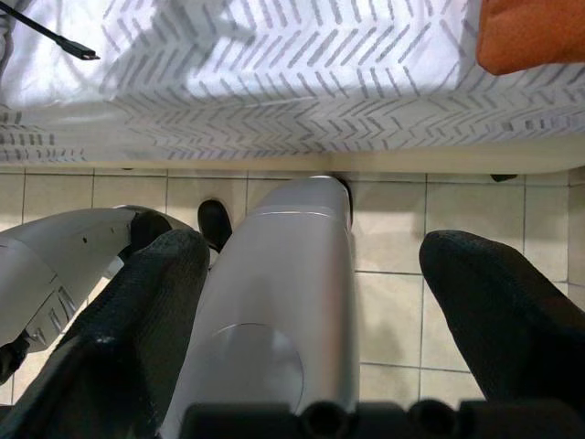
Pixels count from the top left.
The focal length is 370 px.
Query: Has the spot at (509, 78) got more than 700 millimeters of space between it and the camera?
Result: no
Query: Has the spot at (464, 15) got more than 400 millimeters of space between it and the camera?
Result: no
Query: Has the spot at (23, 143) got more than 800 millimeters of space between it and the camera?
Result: no
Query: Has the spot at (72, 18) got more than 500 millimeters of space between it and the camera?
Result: no
